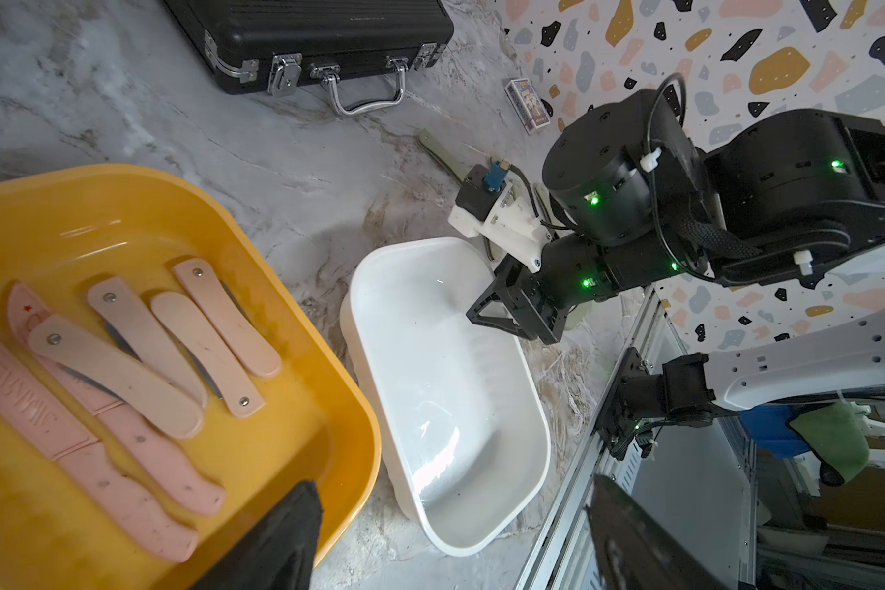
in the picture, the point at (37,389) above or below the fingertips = above
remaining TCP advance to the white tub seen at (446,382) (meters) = 0.219
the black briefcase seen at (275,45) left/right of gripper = left
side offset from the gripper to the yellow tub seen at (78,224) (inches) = 8.9 left
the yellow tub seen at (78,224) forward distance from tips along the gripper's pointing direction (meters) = 0.137
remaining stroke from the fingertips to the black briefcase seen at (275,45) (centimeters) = 27.3
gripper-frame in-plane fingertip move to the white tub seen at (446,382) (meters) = 0.010 left, 0.139 down
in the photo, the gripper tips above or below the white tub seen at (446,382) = below
